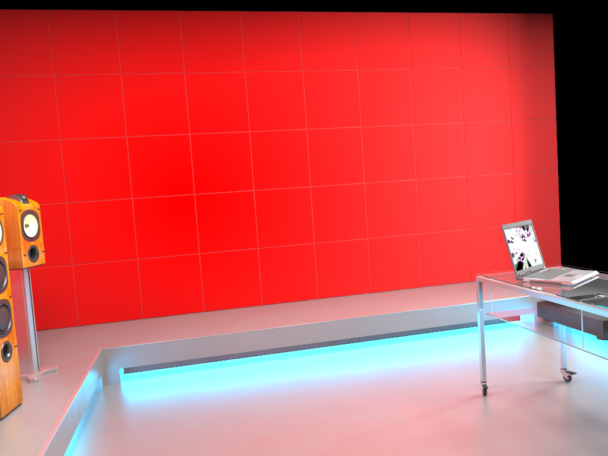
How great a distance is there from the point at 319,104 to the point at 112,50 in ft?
5.72

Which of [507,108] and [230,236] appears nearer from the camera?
[230,236]

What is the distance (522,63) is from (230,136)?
2861 millimetres

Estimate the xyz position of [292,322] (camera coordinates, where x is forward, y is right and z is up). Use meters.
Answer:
(3.90, -0.09, -0.70)

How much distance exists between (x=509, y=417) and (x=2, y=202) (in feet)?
9.61

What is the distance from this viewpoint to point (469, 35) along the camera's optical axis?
4870 mm

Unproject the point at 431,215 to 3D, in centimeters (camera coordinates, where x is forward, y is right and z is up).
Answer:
(488, 118, 12)

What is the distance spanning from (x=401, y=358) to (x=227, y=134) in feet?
7.49

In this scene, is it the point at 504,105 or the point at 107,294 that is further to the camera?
the point at 504,105

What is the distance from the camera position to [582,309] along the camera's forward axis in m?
2.16

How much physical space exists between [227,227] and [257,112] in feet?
3.33

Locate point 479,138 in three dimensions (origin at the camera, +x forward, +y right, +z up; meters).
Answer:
(4.95, 1.65, 0.84)

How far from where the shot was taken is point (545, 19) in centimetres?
503

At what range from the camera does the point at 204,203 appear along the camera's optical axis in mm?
4421

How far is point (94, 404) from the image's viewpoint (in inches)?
127

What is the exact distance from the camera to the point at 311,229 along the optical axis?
15.2ft

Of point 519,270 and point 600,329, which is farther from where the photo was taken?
point 519,270

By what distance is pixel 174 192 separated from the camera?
4.36 metres

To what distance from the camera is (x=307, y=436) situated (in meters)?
2.61

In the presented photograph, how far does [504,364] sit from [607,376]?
1.91 feet

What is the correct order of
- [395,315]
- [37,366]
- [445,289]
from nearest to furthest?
[37,366], [395,315], [445,289]

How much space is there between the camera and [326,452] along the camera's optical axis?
245cm

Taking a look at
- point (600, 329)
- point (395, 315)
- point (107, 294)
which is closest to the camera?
point (600, 329)
